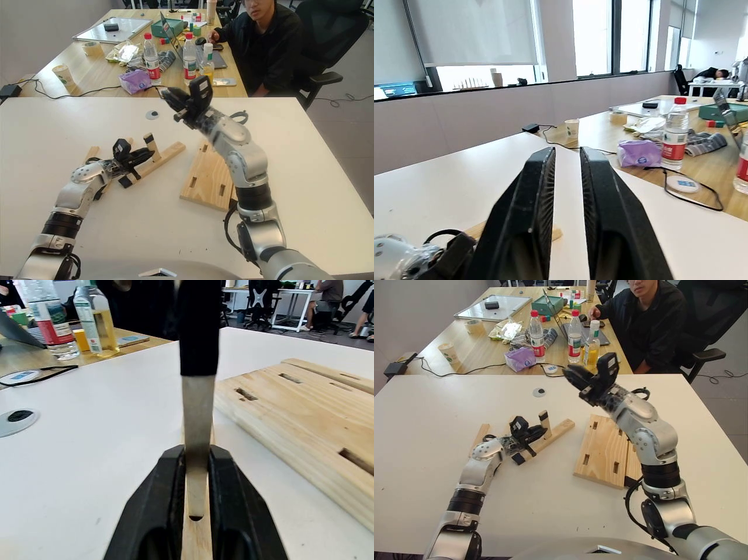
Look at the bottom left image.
Find the distance between the point at (340, 472) and the camera. I need it in mm. Format: JSON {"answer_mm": 124}
distance camera the thin wooden bar located at (198, 404)
I need it in mm. Format: JSON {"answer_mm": 69}
Give me the depth of the point at (85, 298). I need it in mm. Format: JSON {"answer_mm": 387}
Assess if the point at (264, 482) is at a larger distance from the camera than the point at (170, 495). Format: JSON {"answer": true}
The point at (55, 340) is it farther from camera than the point at (190, 528)? Format: JSON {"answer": true}
Depth of the point at (185, 453) from the viewer, in mm? Format: JSON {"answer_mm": 84}
Please compute the straight-line distance between the point at (55, 340) and the thin wooden bar located at (198, 404). I need it in mm. Format: JSON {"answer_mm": 525}
